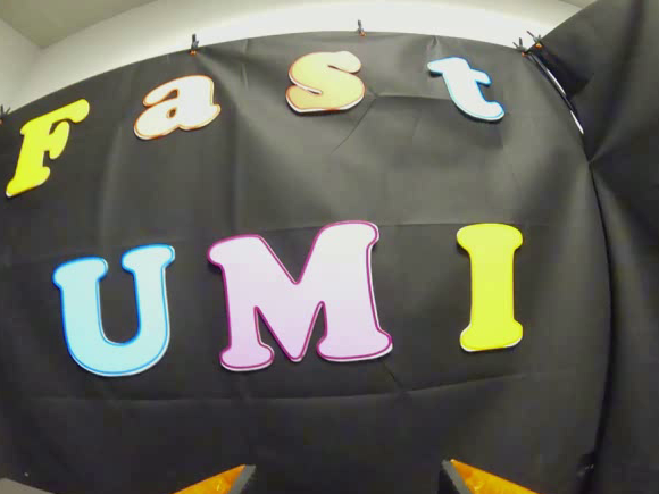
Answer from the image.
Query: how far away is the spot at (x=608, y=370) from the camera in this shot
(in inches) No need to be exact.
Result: around 25 in
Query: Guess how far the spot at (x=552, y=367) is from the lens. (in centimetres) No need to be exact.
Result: around 66 cm
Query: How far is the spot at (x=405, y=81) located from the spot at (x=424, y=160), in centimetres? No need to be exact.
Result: around 30 cm
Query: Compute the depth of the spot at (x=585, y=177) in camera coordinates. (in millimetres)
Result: around 791 mm
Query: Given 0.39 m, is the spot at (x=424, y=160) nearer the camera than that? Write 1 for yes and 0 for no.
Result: 0
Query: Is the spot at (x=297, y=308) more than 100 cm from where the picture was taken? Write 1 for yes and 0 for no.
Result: 0
